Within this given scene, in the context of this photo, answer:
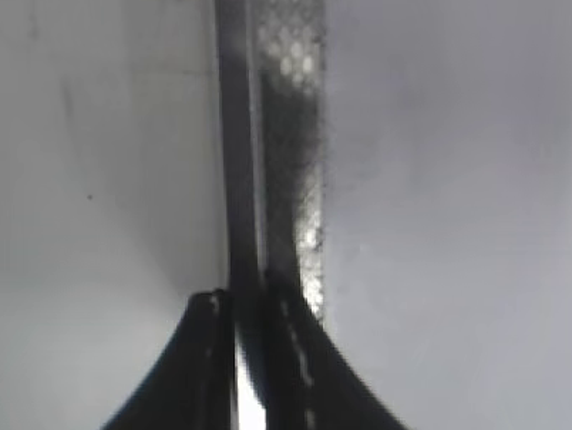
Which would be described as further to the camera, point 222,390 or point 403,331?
point 403,331

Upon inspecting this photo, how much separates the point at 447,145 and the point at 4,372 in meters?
0.086

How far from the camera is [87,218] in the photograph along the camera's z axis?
113mm

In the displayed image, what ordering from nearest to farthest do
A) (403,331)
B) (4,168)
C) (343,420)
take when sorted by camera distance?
(343,420), (4,168), (403,331)

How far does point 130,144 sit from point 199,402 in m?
0.044

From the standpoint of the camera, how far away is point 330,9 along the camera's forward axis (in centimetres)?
10.5

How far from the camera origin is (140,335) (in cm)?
12.8

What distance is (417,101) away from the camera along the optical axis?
113 millimetres

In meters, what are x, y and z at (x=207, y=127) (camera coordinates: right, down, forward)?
(-0.013, -0.014, 0.110)

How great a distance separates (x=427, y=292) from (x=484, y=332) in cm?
1.4

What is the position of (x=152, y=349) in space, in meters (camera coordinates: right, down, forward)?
(-0.025, 0.025, 0.129)

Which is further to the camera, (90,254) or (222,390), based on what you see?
(90,254)

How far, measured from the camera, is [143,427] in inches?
3.12

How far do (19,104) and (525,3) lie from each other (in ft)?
0.258

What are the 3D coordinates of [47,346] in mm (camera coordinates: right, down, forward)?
(-42, 23, 124)

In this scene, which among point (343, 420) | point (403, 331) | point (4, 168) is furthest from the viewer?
point (403, 331)

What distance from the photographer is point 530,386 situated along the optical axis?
136 millimetres

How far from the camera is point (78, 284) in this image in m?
0.123

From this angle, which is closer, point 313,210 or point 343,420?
point 343,420

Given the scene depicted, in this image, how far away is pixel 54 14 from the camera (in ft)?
0.326

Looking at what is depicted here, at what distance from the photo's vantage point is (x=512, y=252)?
0.126 metres

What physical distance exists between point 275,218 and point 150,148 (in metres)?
0.024

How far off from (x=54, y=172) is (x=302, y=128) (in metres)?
0.040
